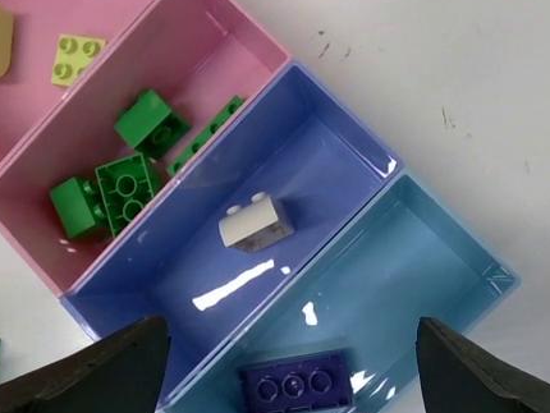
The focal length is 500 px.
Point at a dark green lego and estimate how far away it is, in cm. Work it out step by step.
Pixel: (149, 127)
Edges: (131, 108), (170, 147)
Apparent size = √((170 − 131)² + (147 − 108)²) = 55 px
Physical size ≈ 3.3 cm
Depth = focal length × physical size ÷ apparent size = 500 × 3.3 ÷ 55 = 30.0 cm
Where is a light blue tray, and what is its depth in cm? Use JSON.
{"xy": [404, 262], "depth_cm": 29.6}
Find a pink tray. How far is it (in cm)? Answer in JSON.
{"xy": [193, 47], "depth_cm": 29.6}
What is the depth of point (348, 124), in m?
0.252
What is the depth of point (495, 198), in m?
0.294
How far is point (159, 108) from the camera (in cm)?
28.6
